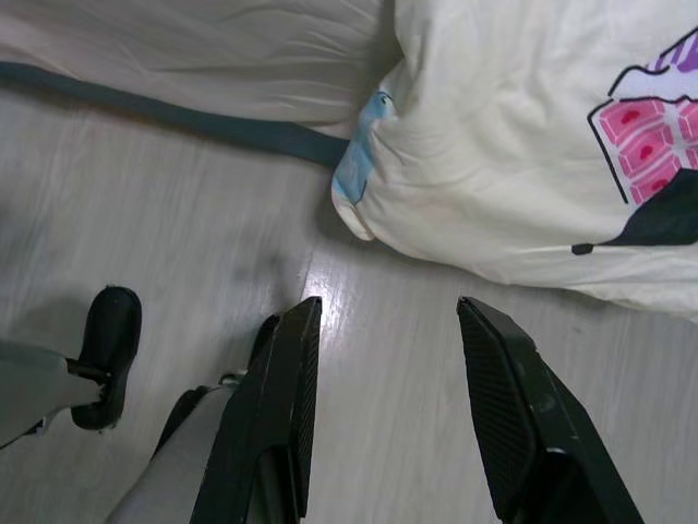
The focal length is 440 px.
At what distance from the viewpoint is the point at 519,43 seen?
257 millimetres

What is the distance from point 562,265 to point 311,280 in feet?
1.211

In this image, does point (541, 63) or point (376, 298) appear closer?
point (541, 63)

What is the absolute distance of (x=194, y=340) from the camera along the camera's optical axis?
62.5cm

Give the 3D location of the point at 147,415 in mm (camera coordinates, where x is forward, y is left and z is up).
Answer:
(612, 276, -219)

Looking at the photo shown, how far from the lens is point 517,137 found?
0.899ft

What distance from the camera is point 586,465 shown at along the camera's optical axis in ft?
0.209

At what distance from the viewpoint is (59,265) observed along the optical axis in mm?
606

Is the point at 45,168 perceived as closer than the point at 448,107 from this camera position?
No

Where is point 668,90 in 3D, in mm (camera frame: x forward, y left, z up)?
(290, -209, 109)

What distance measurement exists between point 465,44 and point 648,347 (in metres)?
0.692

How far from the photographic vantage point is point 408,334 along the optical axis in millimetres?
669

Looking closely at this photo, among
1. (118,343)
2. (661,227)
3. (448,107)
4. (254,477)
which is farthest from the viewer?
(118,343)

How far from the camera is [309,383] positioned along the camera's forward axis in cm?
8.5

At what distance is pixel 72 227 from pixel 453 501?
680mm

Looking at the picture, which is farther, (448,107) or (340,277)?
(340,277)

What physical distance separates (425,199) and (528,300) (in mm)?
471

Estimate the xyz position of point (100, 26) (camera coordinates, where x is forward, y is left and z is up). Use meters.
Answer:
(0.366, 0.203, 0.189)

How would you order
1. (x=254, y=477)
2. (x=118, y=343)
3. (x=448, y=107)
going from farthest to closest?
(x=118, y=343) → (x=448, y=107) → (x=254, y=477)

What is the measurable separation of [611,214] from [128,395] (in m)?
0.612

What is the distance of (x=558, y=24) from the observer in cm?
26.2

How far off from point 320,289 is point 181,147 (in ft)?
0.931

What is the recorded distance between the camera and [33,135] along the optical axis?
2.003 feet
